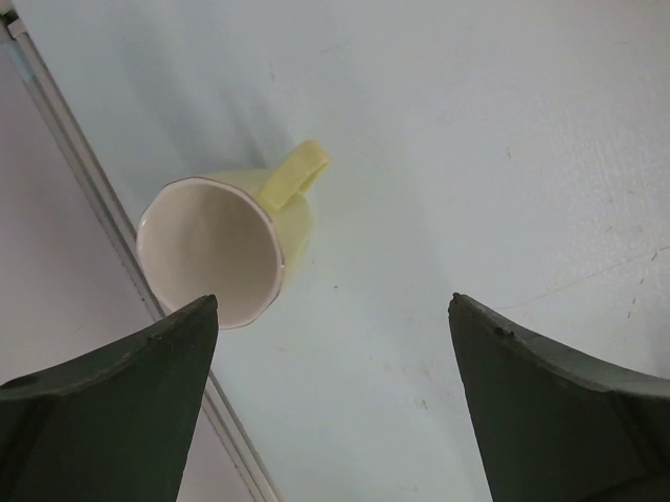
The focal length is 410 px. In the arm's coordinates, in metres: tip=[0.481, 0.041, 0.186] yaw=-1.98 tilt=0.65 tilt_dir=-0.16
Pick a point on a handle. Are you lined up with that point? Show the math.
Handle: at (308, 161)
Going straight down, the gripper lands at: (377, 222)
Offset right in the picture: about -0.027 m
Offset up in the picture: about 0.048 m
Picture right, in the arm's axes = (cos(yaw), sin(yaw)) = (cos(-1.98), sin(-1.98)) = (-0.398, -0.917)
Picture up, in the arm's axes = (-sin(yaw), cos(yaw)) = (0.917, -0.398)
Move = offset right * picture right + offset up * picture up = -0.027 * (-0.398, -0.917) + 0.048 * (0.917, -0.398) = (0.055, 0.006) m
New position = tip + move = (0.481, 0.041) + (0.055, 0.006) = (0.536, 0.047) m
Distance to move = sqrt(0.055^2 + 0.006^2) = 0.055 m
Lined up (within 0.02 m)? 0.055 >= 0.02, so no
